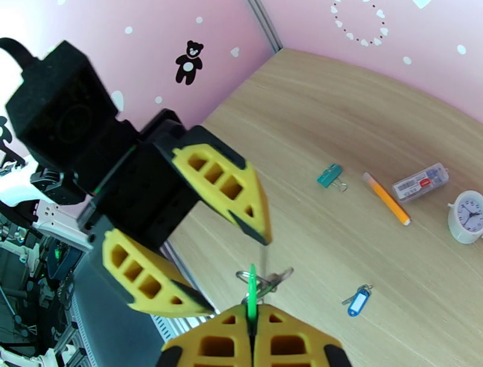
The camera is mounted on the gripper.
How much more must the gripper move forward for its fingers to be level with the teal clip?
1: 26.4 cm 2: 57.6 cm 3: 39.0 cm 4: 85.1 cm
3

Side offset from my fingertips to the orange pen?
1: right: 24.1 cm 2: left: 24.1 cm
1

Right or left: which way to slide the gripper toward the teal clip?
1: left 2: right
2

